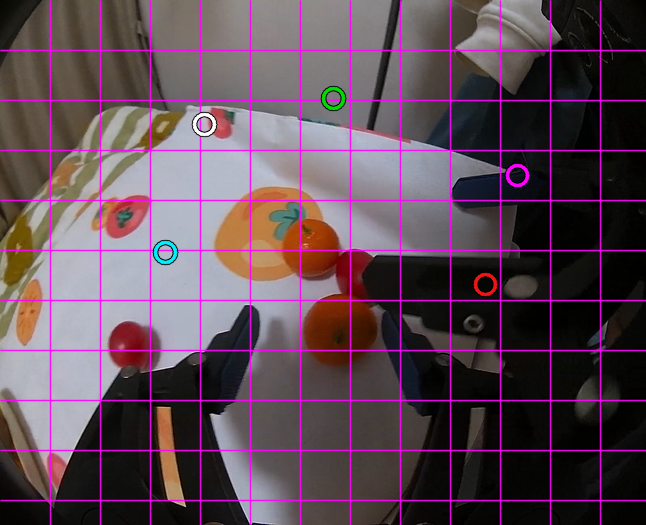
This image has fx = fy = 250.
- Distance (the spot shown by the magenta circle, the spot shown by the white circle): 12.8 inches.
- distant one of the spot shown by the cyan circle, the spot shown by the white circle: The spot shown by the white circle.
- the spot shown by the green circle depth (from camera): 23.9 inches.
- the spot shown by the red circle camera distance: 1.8 inches.
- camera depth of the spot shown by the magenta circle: 3.9 inches.
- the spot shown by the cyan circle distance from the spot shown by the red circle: 8.0 inches.
